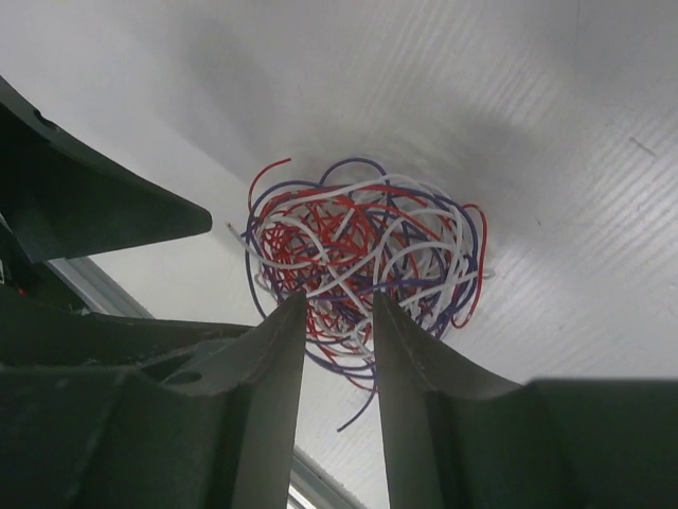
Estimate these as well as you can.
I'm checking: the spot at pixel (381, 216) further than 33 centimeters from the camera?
no
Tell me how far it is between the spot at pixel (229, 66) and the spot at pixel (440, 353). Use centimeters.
~19.3 centimeters
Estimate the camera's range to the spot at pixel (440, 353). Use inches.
~3.6 inches
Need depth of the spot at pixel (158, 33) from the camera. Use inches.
~9.0 inches
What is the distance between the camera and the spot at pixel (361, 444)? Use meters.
~0.267 meters
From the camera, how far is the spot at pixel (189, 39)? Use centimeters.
~22.1 centimeters
